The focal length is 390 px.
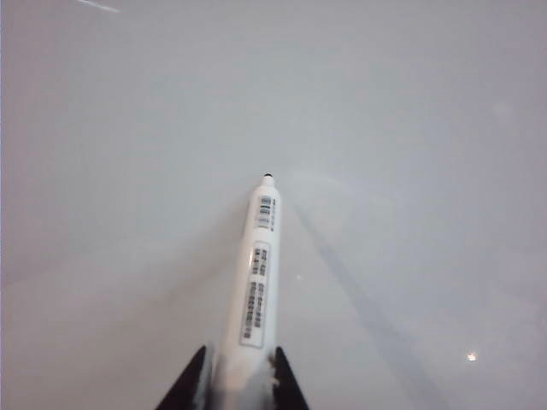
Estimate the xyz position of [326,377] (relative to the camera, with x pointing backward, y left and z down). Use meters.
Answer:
(-0.208, -0.026, 0.092)

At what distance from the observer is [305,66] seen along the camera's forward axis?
0.639ft

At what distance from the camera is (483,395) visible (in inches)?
7.09

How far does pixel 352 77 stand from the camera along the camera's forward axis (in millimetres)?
188

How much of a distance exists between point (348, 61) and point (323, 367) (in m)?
0.158

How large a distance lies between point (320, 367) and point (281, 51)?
0.166m

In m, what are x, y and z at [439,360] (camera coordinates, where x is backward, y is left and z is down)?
(-0.186, -0.077, 0.074)

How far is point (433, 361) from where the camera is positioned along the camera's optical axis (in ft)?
0.612

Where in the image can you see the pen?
(258, 273)

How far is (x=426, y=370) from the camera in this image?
0.188 metres

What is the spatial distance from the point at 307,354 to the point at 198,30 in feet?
0.607

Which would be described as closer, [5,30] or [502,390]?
[502,390]

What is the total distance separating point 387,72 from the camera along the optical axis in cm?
18.3

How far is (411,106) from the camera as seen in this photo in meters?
0.181

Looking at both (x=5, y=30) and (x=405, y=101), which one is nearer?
(x=405, y=101)

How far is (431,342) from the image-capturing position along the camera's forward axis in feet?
0.611

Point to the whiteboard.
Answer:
(410,128)

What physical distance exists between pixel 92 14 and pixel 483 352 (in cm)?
28.2
